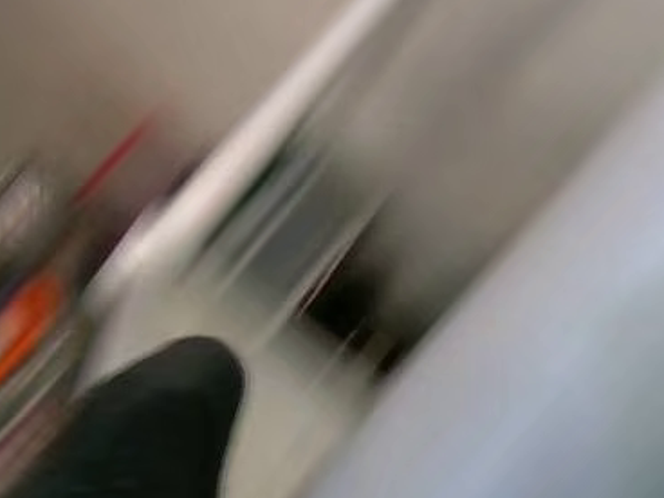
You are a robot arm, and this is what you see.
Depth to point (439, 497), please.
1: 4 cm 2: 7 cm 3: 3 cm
2
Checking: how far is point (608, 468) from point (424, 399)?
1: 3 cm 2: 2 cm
2
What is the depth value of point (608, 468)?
7 cm
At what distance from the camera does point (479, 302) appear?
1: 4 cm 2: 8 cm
2
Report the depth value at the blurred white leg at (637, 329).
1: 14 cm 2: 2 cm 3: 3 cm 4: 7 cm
4
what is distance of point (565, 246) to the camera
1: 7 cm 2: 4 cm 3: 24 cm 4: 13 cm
1
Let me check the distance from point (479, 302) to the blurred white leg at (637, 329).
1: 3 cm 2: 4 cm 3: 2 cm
3
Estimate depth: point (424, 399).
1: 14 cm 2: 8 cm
2
